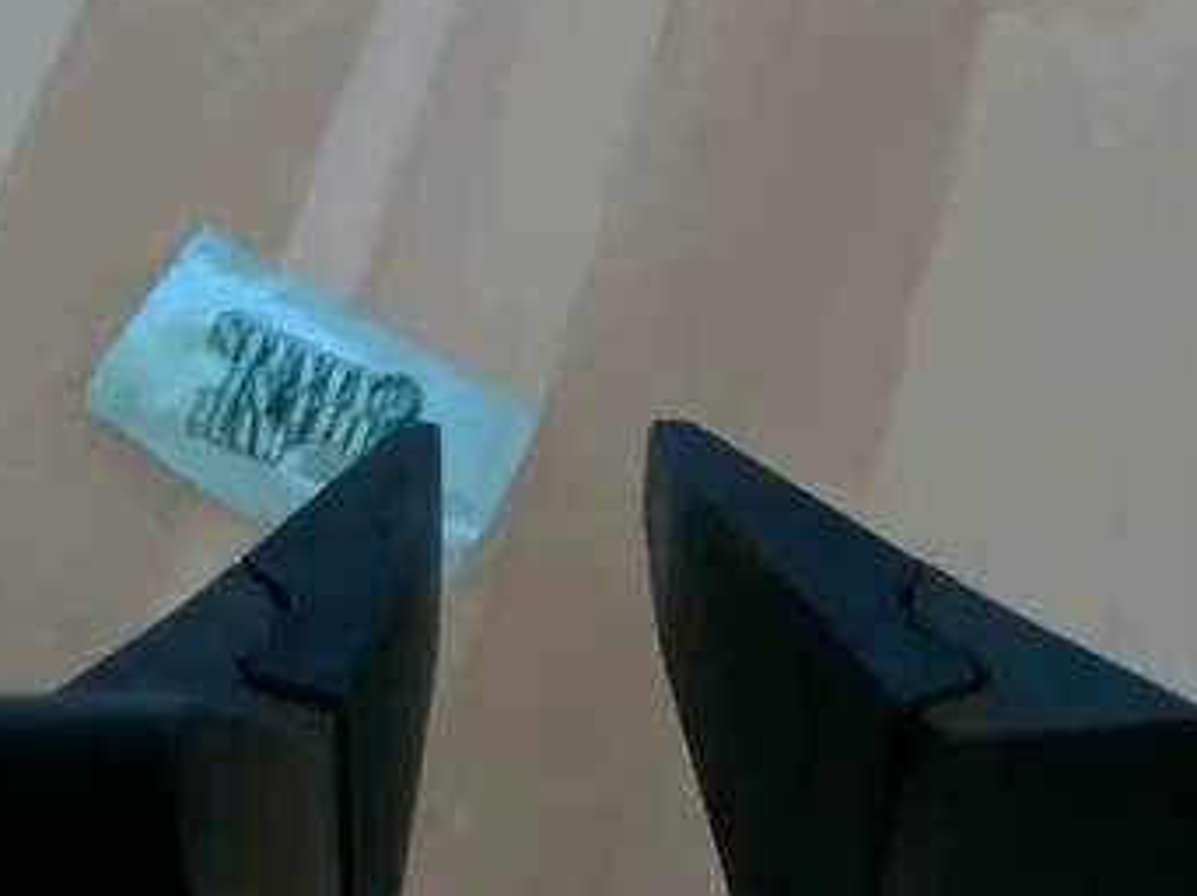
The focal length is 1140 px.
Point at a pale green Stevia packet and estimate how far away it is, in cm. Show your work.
Position in the image: (253, 383)
Edge pixels: (253, 515), (366, 322)
Apparent size = sqrt((366 - 253)^2 + (515 - 322)^2) = 224 px
Actual size ≈ 3.3 cm
Depth = focal length * actual size / apparent size = 1140 * 3.3 / 224 = 16.8 cm
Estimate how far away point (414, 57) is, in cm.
18.2
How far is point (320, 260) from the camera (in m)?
0.174
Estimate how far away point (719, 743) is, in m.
0.092
